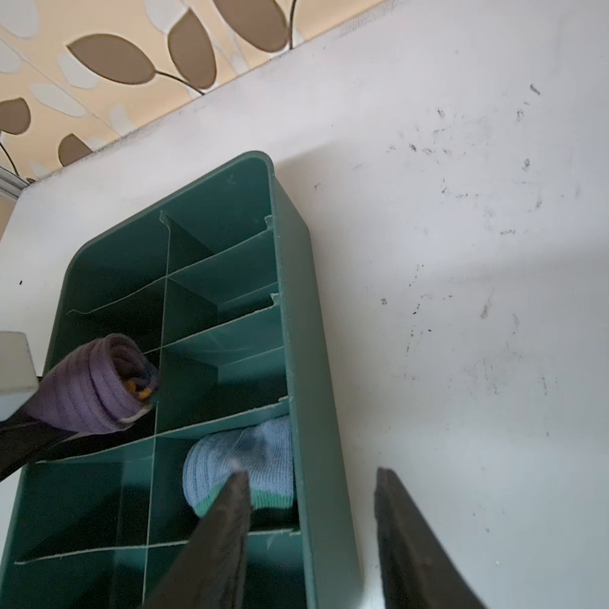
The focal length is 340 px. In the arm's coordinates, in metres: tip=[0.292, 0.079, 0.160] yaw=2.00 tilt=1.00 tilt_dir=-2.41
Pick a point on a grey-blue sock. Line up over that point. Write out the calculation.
Grey-blue sock: pixel (267, 457)
Where the gripper would land: (407, 483)
Gap right in the picture ≈ -0.071 m
Gap up in the picture ≈ 0.014 m
Picture right, in the arm's axes = (cos(yaw), sin(yaw)) = (cos(2.00), sin(2.00)) = (-0.416, 0.909)
Picture up, in the arm's axes = (-sin(yaw), cos(yaw)) = (-0.909, -0.416)
Move = gap right · picture right + gap up · picture up = -0.071 · (-0.416, 0.909) + 0.014 · (-0.909, -0.416) = (0.017, -0.070) m
Target = tip + move = (0.292, 0.079) + (0.017, -0.070) = (0.309, 0.009) m
Length of the move = √(0.017² + (-0.070)²) = 0.072 m
Lined up before moving (within 0.02 m)? 0.072 ≥ 0.02, so no
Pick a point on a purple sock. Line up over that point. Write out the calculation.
Purple sock: pixel (96, 390)
Where the gripper would land: (407, 483)
Gap right in the picture ≈ -0.159 m
Gap up in the picture ≈ 0.049 m
Picture right, in the arm's axes = (cos(yaw), sin(yaw)) = (cos(2.00), sin(2.00)) = (-0.416, 0.909)
Picture up, in the arm's axes = (-sin(yaw), cos(yaw)) = (-0.909, -0.416)
Move = gap right · picture right + gap up · picture up = -0.159 · (-0.416, 0.909) + 0.049 · (-0.909, -0.416) = (0.022, -0.165) m
Target = tip + move = (0.292, 0.079) + (0.022, -0.165) = (0.314, -0.086) m
Length of the move = √(0.022² + (-0.165)²) = 0.166 m
Lined up before moving (within 0.02 m)? 0.166 ≥ 0.02, so no
